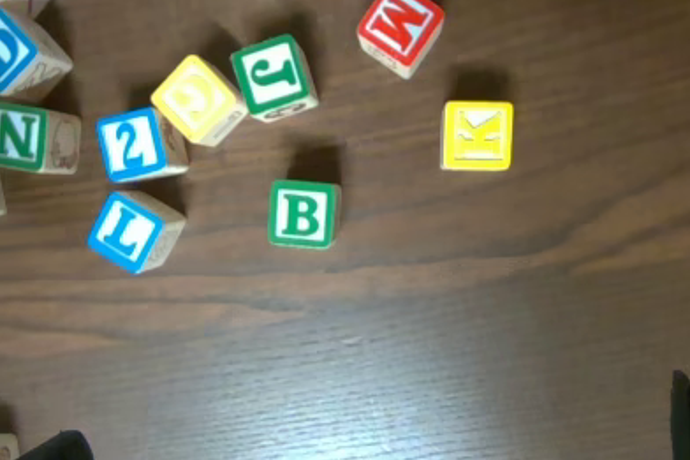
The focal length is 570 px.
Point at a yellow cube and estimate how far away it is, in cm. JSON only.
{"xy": [476, 120], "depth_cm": 25.9}
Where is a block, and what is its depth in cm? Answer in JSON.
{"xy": [402, 23], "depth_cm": 25.6}
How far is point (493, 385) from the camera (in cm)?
30.5
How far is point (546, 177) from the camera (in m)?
0.290
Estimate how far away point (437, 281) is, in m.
0.300
